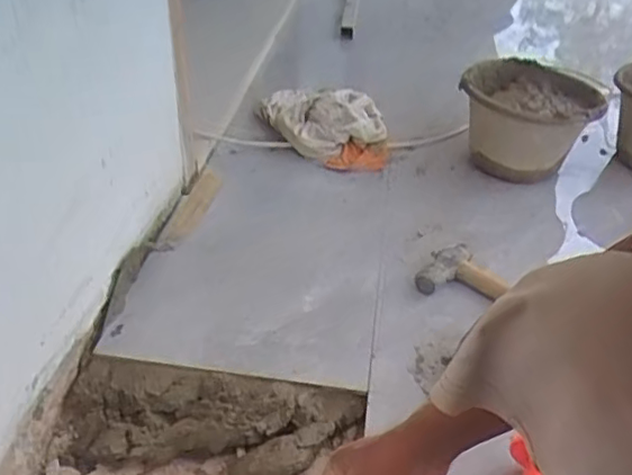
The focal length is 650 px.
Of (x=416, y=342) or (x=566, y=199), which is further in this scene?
(x=566, y=199)

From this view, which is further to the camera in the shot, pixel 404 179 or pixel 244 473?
pixel 404 179

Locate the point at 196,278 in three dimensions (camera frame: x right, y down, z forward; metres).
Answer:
(-0.175, 0.060, 0.957)

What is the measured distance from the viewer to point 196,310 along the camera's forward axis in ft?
3.086

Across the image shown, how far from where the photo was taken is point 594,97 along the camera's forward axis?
3.882ft

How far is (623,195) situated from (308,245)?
62.3 cm

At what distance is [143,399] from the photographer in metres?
0.802

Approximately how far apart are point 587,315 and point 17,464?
615 millimetres

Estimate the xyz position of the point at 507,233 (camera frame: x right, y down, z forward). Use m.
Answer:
(0.321, -0.007, 1.095)

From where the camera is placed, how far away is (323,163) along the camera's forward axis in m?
1.259

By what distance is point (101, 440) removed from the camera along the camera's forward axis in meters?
0.737

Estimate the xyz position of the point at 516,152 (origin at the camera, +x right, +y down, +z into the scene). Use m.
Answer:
(0.366, -0.155, 1.193)

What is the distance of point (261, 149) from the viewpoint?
1255 millimetres

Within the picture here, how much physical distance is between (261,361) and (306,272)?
221 millimetres

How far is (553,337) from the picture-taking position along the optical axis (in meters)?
0.346

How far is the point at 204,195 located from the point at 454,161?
1.801ft

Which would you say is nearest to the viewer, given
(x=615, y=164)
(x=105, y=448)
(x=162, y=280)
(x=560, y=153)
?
(x=105, y=448)

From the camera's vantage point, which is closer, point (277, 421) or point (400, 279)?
point (277, 421)

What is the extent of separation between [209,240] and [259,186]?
0.578 feet

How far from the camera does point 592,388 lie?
0.346 metres

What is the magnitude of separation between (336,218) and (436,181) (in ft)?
0.777

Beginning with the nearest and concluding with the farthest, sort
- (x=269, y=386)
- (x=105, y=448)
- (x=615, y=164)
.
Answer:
(x=105, y=448) → (x=269, y=386) → (x=615, y=164)

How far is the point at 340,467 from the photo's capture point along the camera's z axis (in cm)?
55.7
